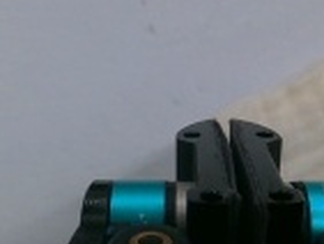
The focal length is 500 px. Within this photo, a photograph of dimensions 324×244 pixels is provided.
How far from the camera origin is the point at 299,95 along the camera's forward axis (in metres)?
0.153

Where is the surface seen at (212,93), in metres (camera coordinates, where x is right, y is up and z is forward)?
(0.016, 0.009, 0.153)

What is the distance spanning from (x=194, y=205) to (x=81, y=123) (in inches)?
2.89

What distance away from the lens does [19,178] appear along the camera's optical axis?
13.5 cm

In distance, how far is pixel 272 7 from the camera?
0.569ft

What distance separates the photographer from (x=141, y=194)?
0.279ft

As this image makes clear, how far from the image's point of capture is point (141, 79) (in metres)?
0.154

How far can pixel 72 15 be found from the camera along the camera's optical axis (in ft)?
0.551

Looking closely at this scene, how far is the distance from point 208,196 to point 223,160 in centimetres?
1.4

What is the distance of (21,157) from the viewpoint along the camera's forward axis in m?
0.138

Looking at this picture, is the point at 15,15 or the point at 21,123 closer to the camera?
the point at 21,123

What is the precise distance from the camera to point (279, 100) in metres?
0.152

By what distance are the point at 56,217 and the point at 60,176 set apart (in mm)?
12

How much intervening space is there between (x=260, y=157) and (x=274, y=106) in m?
0.063

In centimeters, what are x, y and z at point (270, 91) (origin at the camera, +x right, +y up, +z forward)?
(3.3, 1.0, 15.4)

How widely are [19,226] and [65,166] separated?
20mm

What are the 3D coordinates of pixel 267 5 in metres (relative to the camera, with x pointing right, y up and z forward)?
(0.037, 0.040, 0.174)

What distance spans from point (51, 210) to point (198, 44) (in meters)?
0.071

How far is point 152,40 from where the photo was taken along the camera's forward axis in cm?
16.3
